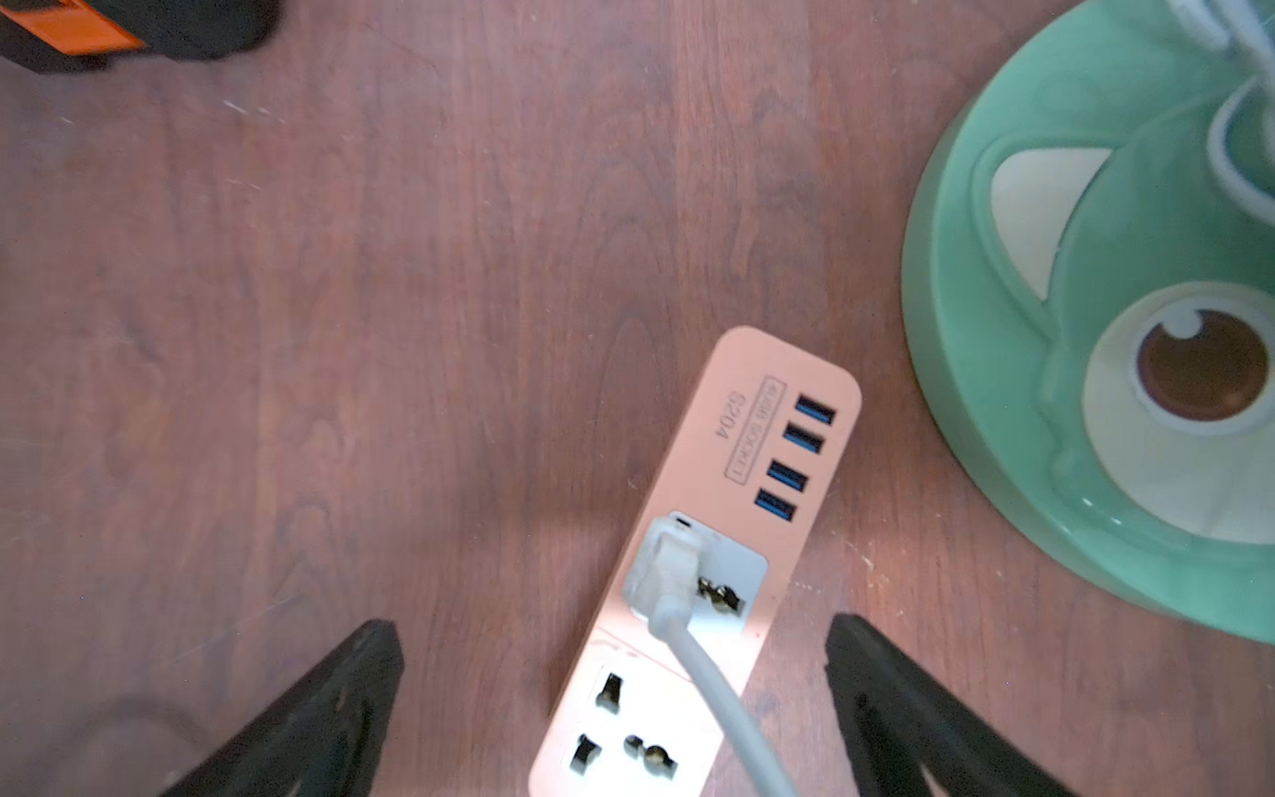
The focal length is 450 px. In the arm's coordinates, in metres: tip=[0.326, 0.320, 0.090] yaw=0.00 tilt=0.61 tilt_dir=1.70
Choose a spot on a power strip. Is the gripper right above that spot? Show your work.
Power strip: pixel (753, 442)
Spot straight below the gripper: (632, 601)
Error right in the image ≈ 0.037 m
Error up in the image ≈ 0.043 m
Image right, in the arm's axes = (cos(yaw), sin(yaw)) = (cos(0.00), sin(0.00)) = (1.000, 0.000)
Image up, in the arm's axes = (-sin(yaw), cos(yaw)) = (0.000, 1.000)
Move = error right × image right + error up × image up = 0.037 × (1.000, 0.000) + 0.043 × (0.000, 1.000) = (0.037, 0.043) m
Goal = tip + move = (0.326, 0.320) + (0.037, 0.043) = (0.363, 0.363) m
Distance to move = √(0.037² + 0.043²) = 0.057 m
Lined up (within 0.02 m)? 0.057 ≥ 0.02, so no
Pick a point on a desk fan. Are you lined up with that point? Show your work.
Desk fan: pixel (1104, 345)
Spot straight below the gripper: (632, 601)
Error right in the image ≈ 0.150 m
Error up in the image ≈ 0.072 m
Image right, in the arm's axes = (cos(yaw), sin(yaw)) = (cos(0.00), sin(0.00)) = (1.000, 0.000)
Image up, in the arm's axes = (-sin(yaw), cos(yaw)) = (0.000, 1.000)
Move = error right × image right + error up × image up = 0.150 × (1.000, 0.000) + 0.072 × (0.000, 1.000) = (0.150, 0.072) m
Goal = tip + move = (0.326, 0.320) + (0.150, 0.072) = (0.476, 0.392) m
Distance to move = √(0.150² + 0.072²) = 0.166 m
Lined up (within 0.02 m)? 0.166 ≥ 0.02, so no
